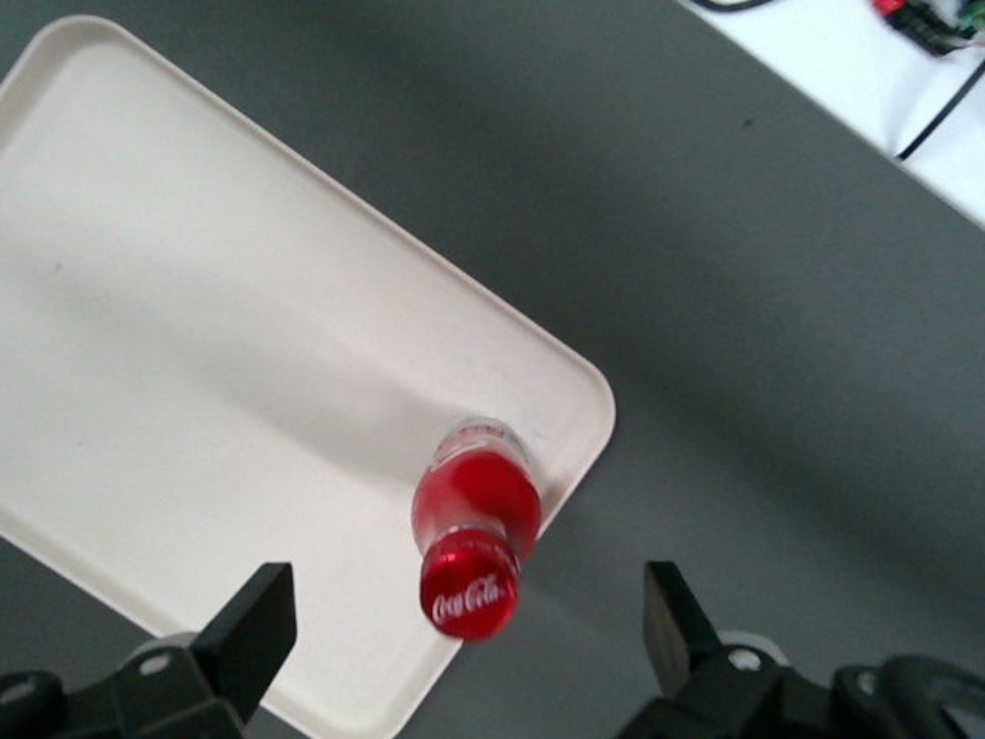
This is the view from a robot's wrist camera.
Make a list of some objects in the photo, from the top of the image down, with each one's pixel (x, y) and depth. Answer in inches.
- white plastic tray: [217, 362], 13.2 in
- red coca-cola bottle: [477, 513], 8.0 in

